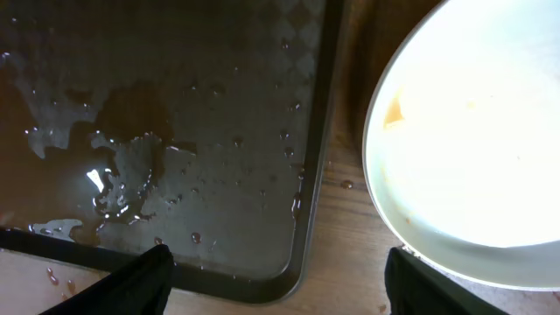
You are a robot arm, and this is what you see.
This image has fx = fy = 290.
(1) If the hand keeps moving straight where it points, how far until the fingertips are level with the small black tray at (232, 58)?
A: 83 millimetres
B: 39 millimetres
C: 122 millimetres
D: 57 millimetres
Solution: C
(2) pointing at the small black tray at (232, 58): required horizontal and vertical move
A: left: 30 millimetres, up: 53 millimetres
B: right: 30 millimetres, down: 53 millimetres
C: right: 30 millimetres, up: 53 millimetres
D: left: 30 millimetres, down: 53 millimetres
Solution: A
